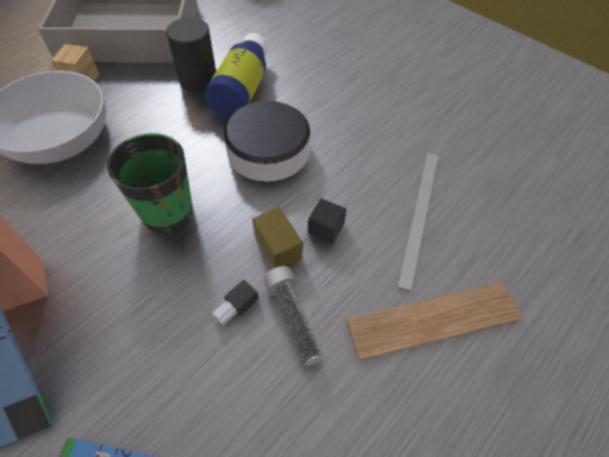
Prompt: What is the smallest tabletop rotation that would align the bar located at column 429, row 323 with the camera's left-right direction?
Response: 14°

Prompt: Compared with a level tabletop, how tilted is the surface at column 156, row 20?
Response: 0°

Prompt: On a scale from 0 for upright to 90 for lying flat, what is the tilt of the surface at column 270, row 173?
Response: 0°

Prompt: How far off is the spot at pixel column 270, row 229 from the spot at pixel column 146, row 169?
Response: 128 mm

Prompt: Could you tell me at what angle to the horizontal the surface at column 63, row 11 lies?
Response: 90°

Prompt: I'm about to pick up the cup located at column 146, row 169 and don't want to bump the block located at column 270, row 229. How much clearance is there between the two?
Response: 60 mm

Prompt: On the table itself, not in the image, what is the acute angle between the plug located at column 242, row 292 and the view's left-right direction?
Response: 47°

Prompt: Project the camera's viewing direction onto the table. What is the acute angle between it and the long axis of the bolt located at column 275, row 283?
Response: 24°

